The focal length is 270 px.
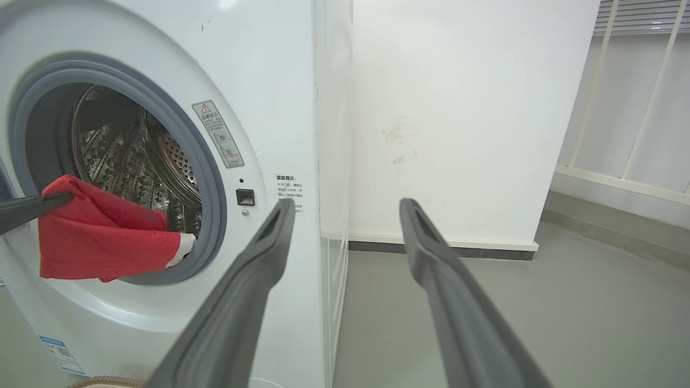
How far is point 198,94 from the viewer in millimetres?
291

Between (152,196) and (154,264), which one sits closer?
(154,264)

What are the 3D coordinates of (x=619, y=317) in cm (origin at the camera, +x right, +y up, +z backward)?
(77.6, -35.9, -70.6)

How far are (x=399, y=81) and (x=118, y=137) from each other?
0.764 meters

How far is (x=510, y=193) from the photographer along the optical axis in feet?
2.894

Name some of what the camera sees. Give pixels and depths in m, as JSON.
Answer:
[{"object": "white wall", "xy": [459, 108], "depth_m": 0.807}]

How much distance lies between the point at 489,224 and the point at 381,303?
47.6cm

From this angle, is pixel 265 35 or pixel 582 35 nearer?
pixel 265 35

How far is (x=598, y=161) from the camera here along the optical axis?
3.837 feet

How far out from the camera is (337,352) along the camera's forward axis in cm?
64.0

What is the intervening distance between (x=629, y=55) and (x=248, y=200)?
1.547 m

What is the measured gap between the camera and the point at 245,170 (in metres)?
0.321

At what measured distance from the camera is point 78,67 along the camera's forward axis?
294 mm

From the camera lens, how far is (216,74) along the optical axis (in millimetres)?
264

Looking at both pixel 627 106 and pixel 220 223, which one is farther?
pixel 627 106

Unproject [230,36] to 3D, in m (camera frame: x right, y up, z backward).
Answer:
(-0.108, 0.147, -0.250)

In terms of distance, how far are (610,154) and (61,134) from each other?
178.4 centimetres

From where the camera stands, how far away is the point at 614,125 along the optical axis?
1.094 m
